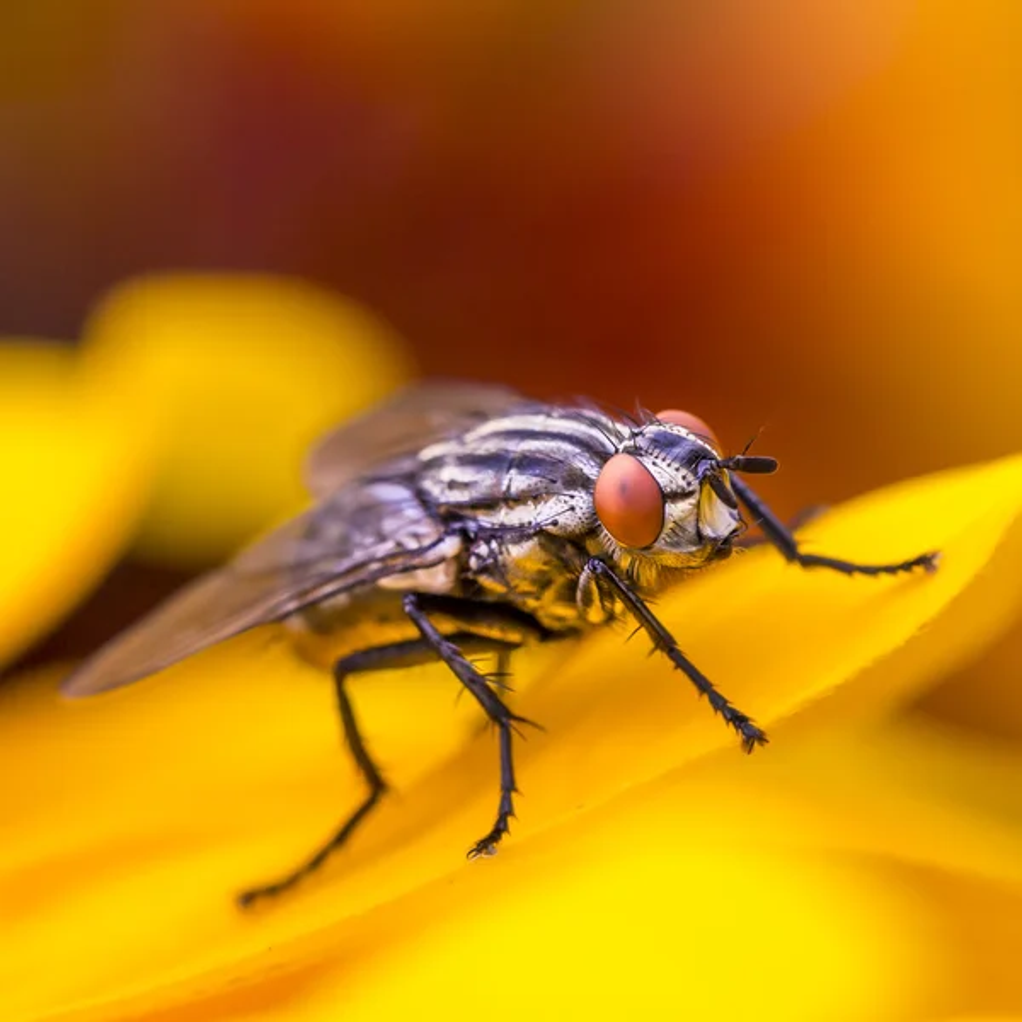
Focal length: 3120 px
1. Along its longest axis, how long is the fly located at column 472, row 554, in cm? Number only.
1.4
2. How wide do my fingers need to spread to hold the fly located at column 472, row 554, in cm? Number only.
0.7
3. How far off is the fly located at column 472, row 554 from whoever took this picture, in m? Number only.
0.051
